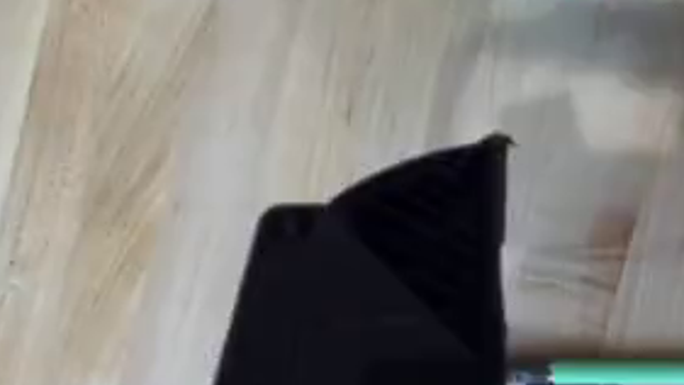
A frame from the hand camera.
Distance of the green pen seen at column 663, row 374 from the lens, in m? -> roughly 0.389 m
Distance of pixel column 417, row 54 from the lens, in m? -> roughly 0.423 m
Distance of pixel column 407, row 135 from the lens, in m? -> roughly 0.428 m
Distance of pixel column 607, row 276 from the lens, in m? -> roughly 0.398 m
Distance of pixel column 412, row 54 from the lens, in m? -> roughly 0.424 m
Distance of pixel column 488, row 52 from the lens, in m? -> roughly 0.410 m
